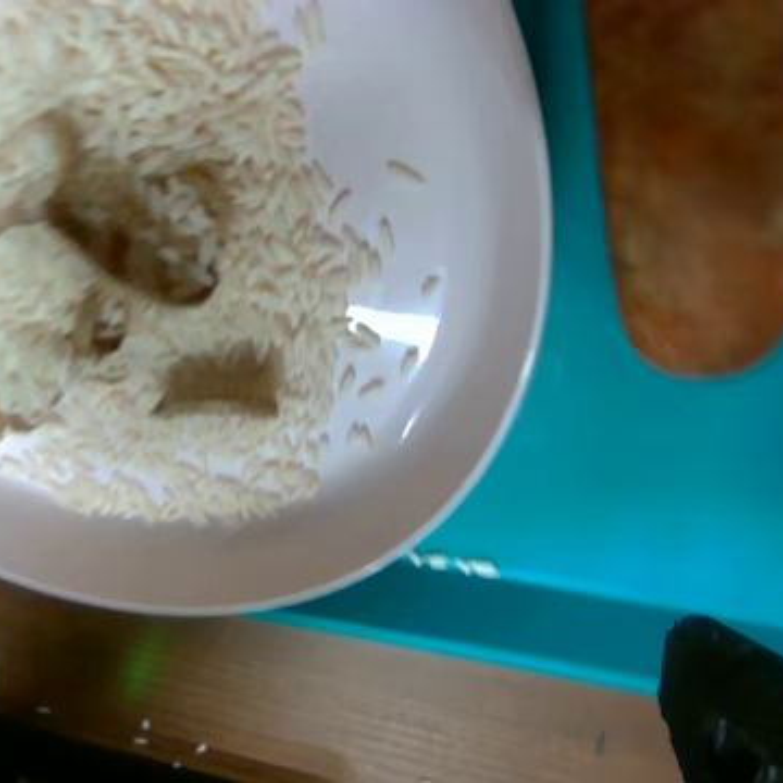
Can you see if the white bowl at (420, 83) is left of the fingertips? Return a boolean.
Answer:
False
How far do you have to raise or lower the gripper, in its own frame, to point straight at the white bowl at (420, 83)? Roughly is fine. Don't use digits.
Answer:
Seven centimetres up
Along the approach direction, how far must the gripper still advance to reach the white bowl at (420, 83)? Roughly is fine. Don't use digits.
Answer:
Five centimetres
